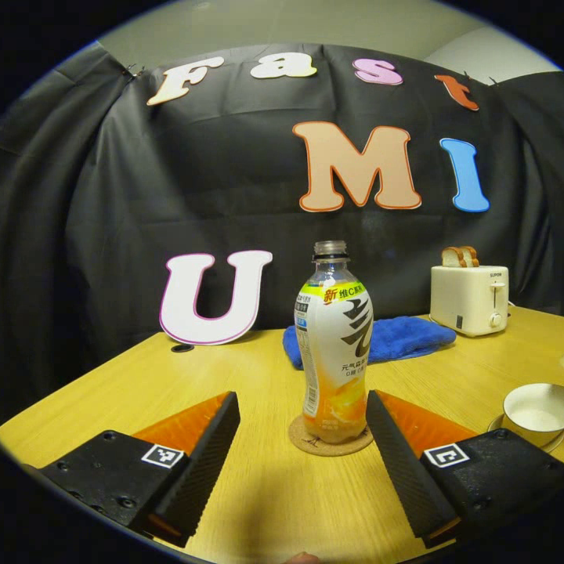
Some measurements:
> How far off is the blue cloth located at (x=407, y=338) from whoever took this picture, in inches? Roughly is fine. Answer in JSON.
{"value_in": 16}
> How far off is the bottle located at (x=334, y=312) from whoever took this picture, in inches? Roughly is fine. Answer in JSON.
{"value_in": 6}
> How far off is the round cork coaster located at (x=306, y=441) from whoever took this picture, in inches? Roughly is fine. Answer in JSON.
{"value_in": 8}
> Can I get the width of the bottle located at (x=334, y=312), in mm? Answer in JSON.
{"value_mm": 51}
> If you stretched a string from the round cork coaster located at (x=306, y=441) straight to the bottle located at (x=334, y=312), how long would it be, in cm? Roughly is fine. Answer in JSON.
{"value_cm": 15}
